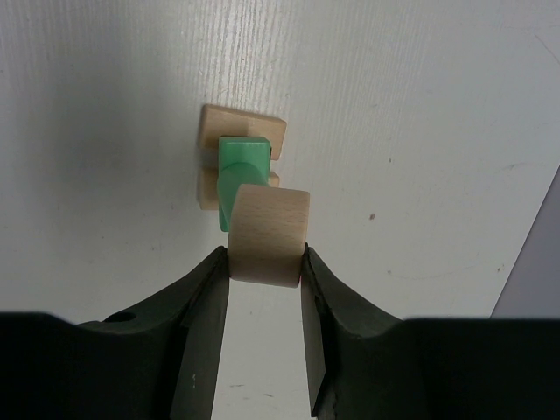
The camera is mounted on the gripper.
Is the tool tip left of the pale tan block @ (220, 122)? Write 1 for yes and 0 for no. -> 0
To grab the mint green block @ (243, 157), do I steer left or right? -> Left.
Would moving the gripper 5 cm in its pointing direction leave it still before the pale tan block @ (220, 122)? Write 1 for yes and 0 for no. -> 1
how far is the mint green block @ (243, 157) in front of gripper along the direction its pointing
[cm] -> 7.7 cm.
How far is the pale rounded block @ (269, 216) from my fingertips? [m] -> 0.021 m.
